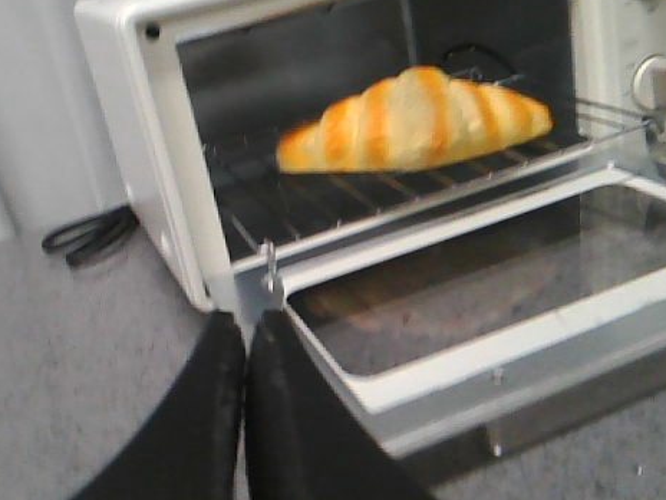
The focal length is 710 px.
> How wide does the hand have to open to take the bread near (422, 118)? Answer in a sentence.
That'd be about 5.6 cm.
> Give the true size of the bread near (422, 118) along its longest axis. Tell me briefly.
14.3 cm end to end.
